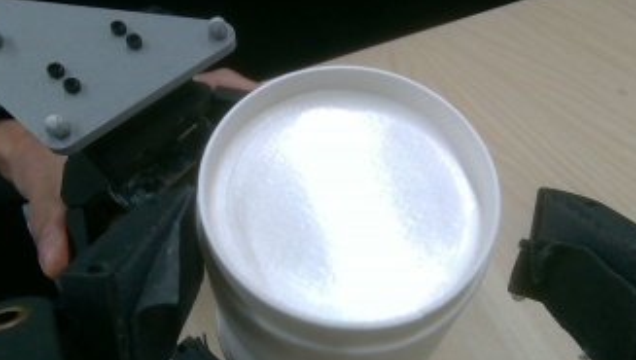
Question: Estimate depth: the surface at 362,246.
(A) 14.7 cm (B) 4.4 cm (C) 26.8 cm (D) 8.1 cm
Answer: D

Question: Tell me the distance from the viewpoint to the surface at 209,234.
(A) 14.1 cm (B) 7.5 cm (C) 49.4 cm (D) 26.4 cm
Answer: B

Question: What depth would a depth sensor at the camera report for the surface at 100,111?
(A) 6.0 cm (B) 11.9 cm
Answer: B

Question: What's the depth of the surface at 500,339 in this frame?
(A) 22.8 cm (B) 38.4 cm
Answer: A

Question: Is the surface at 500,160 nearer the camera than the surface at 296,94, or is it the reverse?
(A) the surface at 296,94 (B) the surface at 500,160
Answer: A

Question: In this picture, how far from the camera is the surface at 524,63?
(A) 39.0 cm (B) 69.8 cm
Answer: A

